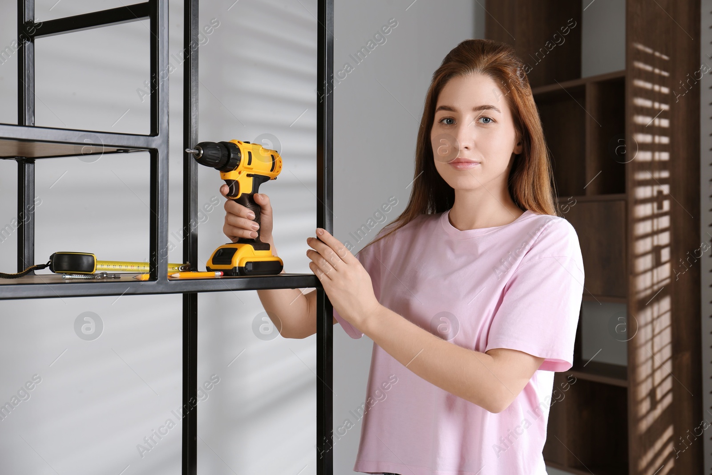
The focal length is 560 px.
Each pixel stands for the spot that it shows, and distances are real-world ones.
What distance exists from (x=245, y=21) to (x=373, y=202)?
844 mm

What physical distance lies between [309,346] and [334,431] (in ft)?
1.35

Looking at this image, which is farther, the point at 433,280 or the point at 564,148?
the point at 564,148

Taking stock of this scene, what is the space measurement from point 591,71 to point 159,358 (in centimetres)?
218

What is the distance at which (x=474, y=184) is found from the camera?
1212 millimetres

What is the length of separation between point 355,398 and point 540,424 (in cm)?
116

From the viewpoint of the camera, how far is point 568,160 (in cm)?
258

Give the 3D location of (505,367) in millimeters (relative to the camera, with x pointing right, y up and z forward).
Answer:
(281, -245, 1062)

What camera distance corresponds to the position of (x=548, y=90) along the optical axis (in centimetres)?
237

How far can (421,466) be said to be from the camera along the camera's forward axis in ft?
3.87

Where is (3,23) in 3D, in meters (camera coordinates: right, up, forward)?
(-0.82, 0.50, 1.31)

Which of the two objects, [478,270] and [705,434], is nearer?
[478,270]

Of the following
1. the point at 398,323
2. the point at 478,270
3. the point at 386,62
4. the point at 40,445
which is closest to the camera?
the point at 398,323

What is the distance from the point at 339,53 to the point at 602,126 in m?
1.09

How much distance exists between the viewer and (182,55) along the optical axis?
1.67 metres

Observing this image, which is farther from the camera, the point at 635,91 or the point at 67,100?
the point at 635,91

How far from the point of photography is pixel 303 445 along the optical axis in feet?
6.54

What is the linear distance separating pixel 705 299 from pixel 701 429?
1.58 feet

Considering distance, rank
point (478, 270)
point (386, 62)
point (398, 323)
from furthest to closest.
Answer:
point (386, 62)
point (478, 270)
point (398, 323)

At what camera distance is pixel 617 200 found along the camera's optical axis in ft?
6.81

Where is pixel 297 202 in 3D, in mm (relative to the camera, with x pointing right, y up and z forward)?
(-211, 126, 2012)

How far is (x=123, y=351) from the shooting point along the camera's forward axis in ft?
5.16

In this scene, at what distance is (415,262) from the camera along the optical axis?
131cm
